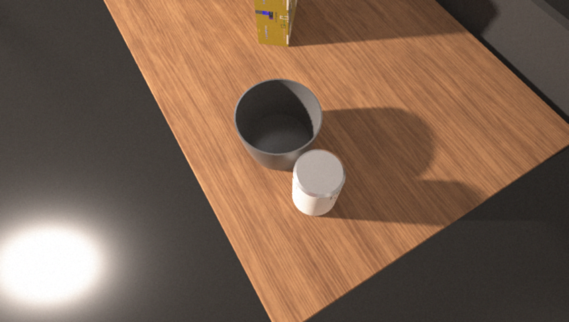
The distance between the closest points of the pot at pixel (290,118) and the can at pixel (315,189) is 0.012 metres.
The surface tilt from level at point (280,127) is 0°.
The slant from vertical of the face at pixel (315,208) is 0°.
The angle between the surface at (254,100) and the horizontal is 83°.
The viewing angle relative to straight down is 23°.
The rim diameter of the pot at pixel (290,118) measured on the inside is 0.134 metres.
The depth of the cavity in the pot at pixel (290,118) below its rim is 0.090 metres.
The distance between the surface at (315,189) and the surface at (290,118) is 0.207 metres.
